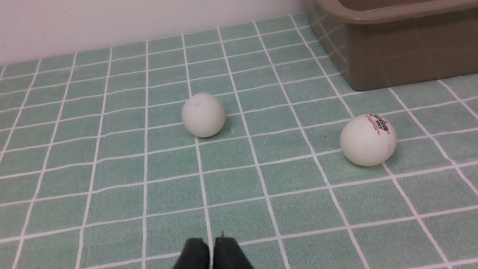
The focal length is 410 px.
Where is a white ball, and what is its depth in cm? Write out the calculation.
Position in the image: (368, 140)
Opposite edges: (368, 114), (368, 166)
Span in the image = 166 − 114 = 52 px
True span ≈ 4.0 cm
Depth = focal length × true span / span in the image = 410 × 4.0 / 52 = 31.5 cm
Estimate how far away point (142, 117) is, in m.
0.42
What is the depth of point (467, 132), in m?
0.35
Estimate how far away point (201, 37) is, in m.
0.55
